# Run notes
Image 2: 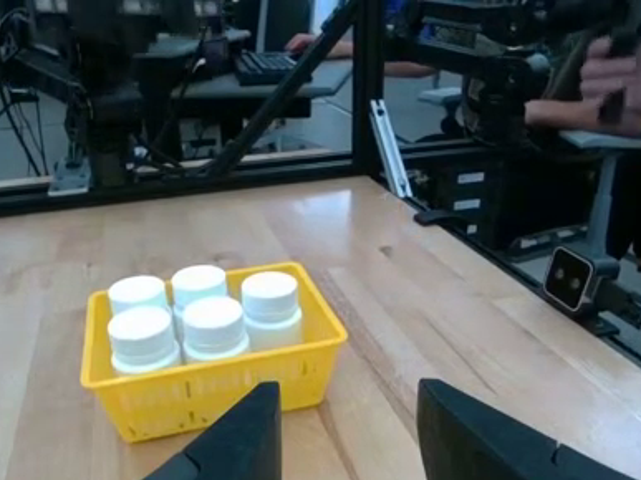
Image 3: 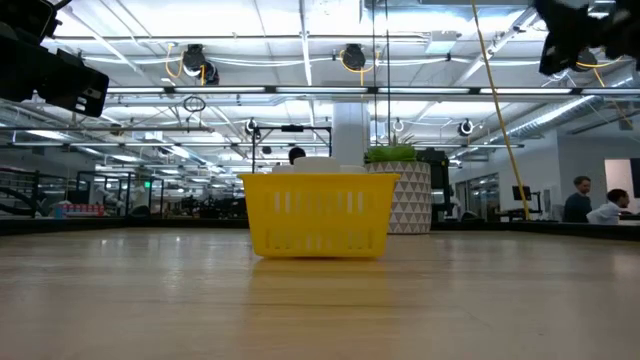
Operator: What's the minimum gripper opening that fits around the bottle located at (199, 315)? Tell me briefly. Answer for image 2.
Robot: About 35 millimeters across.
